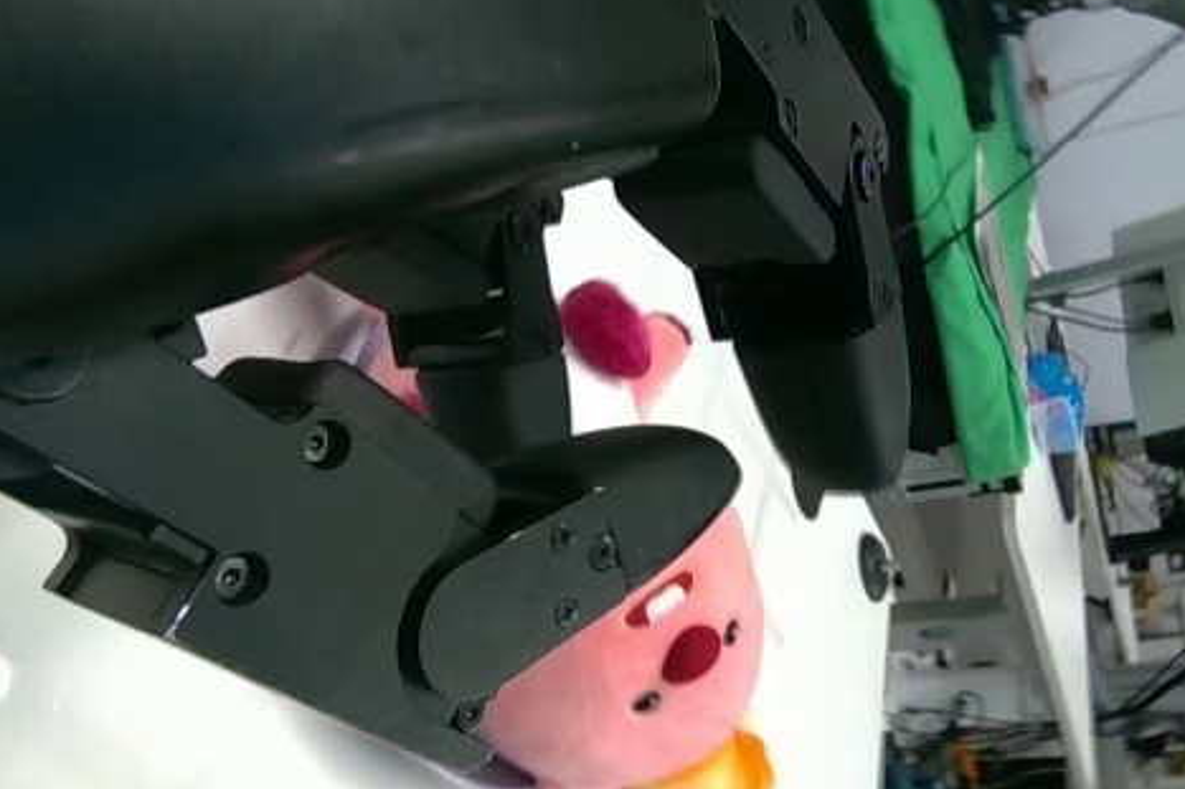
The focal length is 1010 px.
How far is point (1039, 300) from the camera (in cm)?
165.1
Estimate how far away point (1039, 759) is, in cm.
262.7
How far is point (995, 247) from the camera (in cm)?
117.3
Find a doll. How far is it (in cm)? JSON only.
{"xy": [648, 653], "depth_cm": 32.2}
